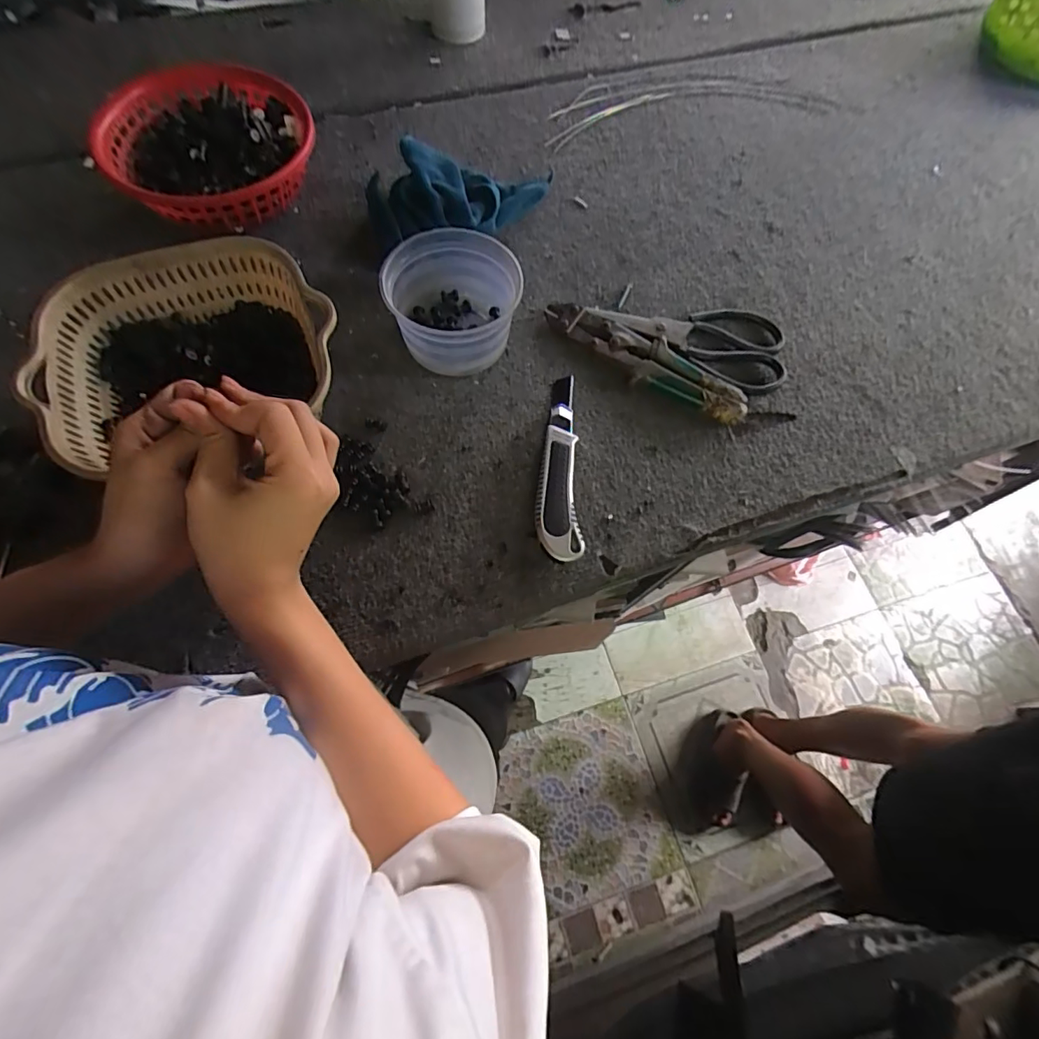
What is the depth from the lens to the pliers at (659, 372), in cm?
48.3
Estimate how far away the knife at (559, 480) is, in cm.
43.8
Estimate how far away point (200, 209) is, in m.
0.483
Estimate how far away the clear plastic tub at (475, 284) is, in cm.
46.3
